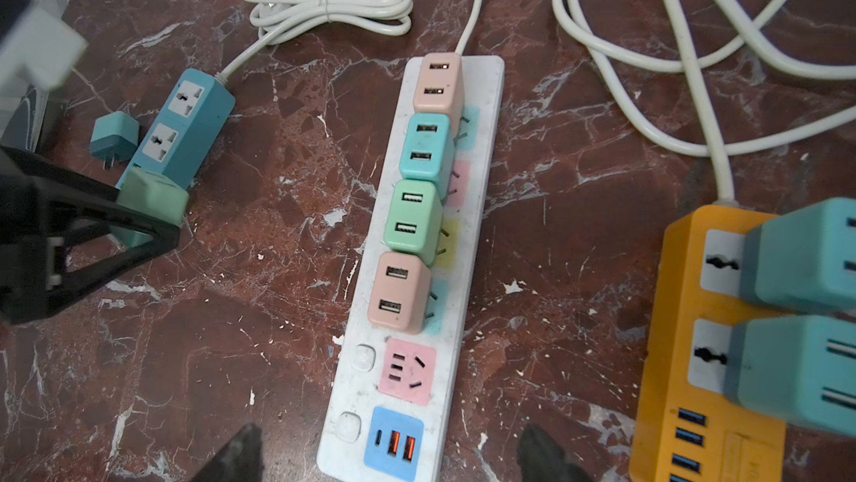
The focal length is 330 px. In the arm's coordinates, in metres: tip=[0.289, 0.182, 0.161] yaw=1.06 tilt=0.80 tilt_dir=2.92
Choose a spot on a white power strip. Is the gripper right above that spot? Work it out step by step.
White power strip: pixel (357, 397)
Spot straight below the gripper: (437, 394)
Error right in the image ≈ -0.054 m
Error up in the image ≈ -0.003 m
Image right, in the arm's axes = (cos(yaw), sin(yaw)) = (cos(1.06), sin(1.06)) = (0.489, 0.872)
Image up, in the arm's axes = (-sin(yaw), cos(yaw)) = (-0.872, 0.489)
Move = error right * image right + error up * image up = -0.054 * (0.489, 0.872) + (-0.003) * (-0.872, 0.489) = (-0.024, -0.049) m
New position = tip + move = (0.289, 0.182) + (-0.024, -0.049) = (0.265, 0.133) m
Length of the move = sqrt((-0.024)^2 + (-0.049)^2) = 0.055 m
Lined up (within 0.02 m)? 0.055 >= 0.02, so no
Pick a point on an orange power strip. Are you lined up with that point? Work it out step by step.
Orange power strip: pixel (707, 449)
Spot straight below the gripper: (437, 394)
Error right in the image ≈ 0.137 m
Error up in the image ≈ -0.021 m
Image right, in the arm's axes = (cos(yaw), sin(yaw)) = (cos(1.06), sin(1.06)) = (0.489, 0.872)
Image up, in the arm's axes = (-sin(yaw), cos(yaw)) = (-0.872, 0.489)
Move = error right * image right + error up * image up = 0.137 * (0.489, 0.872) + (-0.021) * (-0.872, 0.489) = (0.085, 0.109) m
New position = tip + move = (0.289, 0.182) + (0.085, 0.109) = (0.374, 0.291) m
Length of the move = sqrt(0.085^2 + 0.109^2) = 0.138 m
Lined up (within 0.02 m)? 0.138 >= 0.02, so no
